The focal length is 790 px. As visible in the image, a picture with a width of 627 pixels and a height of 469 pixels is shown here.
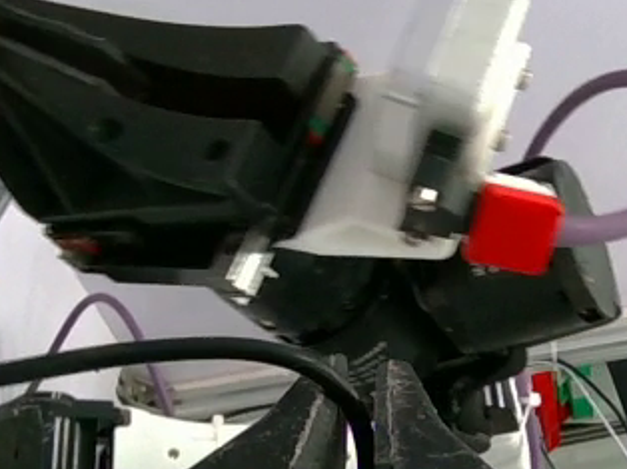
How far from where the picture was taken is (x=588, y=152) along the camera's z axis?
67.1 cm

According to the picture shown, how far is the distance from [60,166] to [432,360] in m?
0.14

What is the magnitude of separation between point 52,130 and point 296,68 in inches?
2.76

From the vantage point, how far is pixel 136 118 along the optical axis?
0.694ft

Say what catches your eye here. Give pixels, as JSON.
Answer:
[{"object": "thin black cord", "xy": [66, 368]}]

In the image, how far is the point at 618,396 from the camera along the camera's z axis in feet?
2.75

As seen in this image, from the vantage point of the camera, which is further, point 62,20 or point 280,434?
point 62,20

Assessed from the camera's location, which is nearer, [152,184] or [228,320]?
[152,184]

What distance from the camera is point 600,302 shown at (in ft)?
0.80

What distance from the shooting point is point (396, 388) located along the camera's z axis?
0.12 meters

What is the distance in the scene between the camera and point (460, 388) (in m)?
0.29

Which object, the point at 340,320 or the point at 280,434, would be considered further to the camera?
the point at 340,320

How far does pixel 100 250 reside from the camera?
0.826ft

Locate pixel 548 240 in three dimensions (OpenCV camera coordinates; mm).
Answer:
(52, 1, 170)

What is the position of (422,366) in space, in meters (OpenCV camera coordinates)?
(0.040, 0.048, 0.279)

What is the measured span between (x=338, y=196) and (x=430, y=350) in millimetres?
95

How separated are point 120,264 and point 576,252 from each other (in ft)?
0.47

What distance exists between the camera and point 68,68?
0.22 metres
